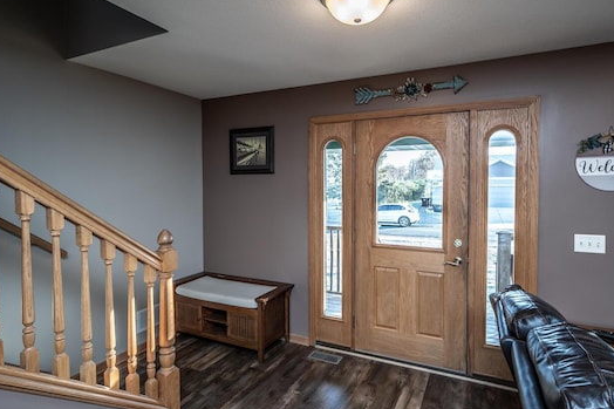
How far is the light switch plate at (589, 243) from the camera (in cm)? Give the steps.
Opposite edges: (573, 243), (606, 244)
True size ≈ 21.7 cm
Size in the image = √((606 - 573)² + (244 - 243)²) = 33 px
Focal length ≈ 350 px
Distance from the camera = focal length × true size / size in the image = 350 × 21.7 / 33 = 230.2 cm
